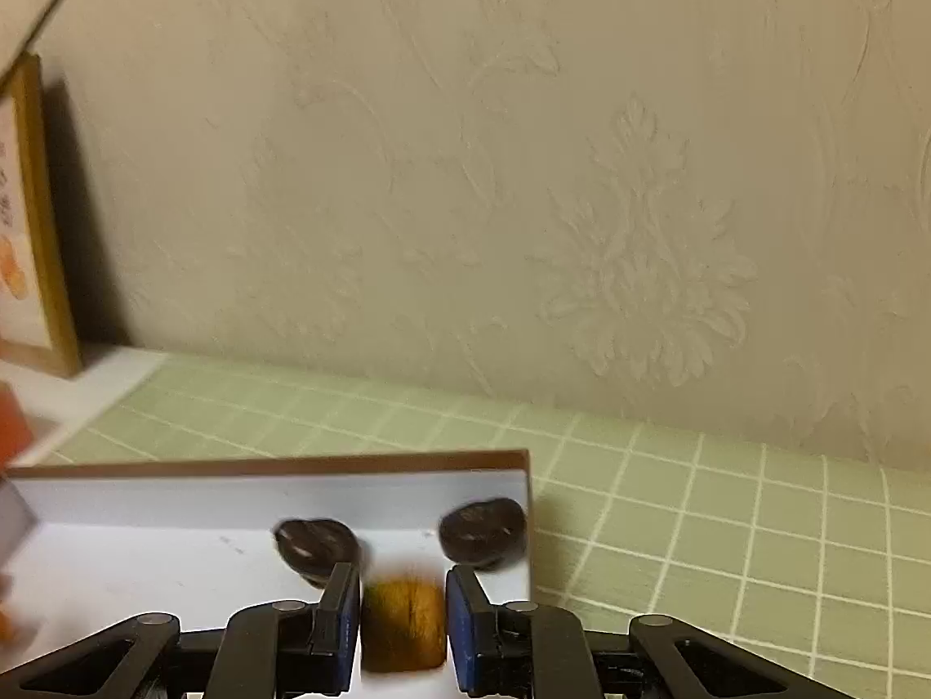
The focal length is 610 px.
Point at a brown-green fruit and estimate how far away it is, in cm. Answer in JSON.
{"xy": [404, 625], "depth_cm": 12.1}
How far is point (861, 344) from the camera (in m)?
0.259
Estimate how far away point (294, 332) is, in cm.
47.6
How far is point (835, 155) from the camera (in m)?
0.220
